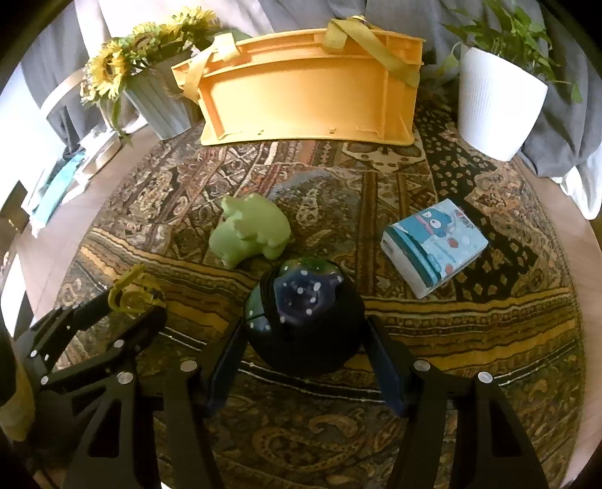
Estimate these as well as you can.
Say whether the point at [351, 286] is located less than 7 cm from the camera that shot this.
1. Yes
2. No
2
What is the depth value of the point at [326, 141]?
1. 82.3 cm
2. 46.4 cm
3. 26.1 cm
3
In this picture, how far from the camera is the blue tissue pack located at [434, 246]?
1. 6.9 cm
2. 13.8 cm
2
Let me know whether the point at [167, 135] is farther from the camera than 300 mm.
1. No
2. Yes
2
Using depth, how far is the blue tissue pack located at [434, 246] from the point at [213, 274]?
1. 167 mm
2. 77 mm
1
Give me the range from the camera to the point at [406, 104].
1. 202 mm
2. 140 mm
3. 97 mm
1
